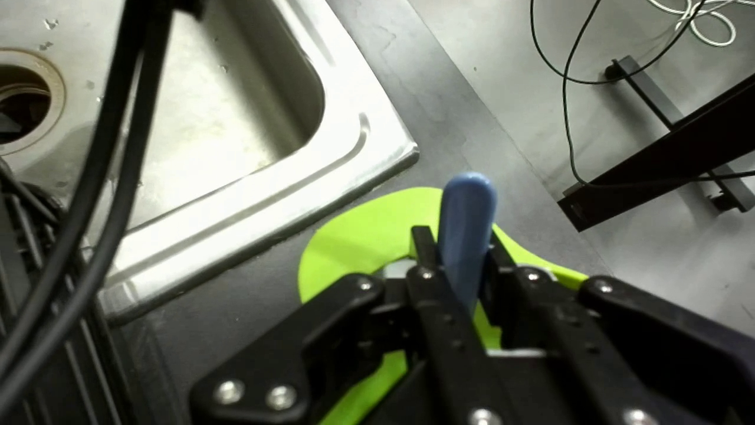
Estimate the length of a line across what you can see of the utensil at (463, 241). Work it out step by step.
Real span: about 1.7 cm
Opposite edges: (438, 237), (488, 245)
Apparent span = sqrt((488 - 438)^2 + (245 - 237)^2) = 51 px
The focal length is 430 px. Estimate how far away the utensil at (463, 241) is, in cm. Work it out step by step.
Distance = focal length * real span / apparent span = 430 * 1.7 / 51 = 14.3 cm
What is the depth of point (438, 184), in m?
0.283
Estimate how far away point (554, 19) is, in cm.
154.2
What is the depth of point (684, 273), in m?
1.308
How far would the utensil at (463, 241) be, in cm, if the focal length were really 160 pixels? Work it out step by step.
Distance = focal length * real span / apparent span = 160 * 1.7 / 51 = 5.3 cm
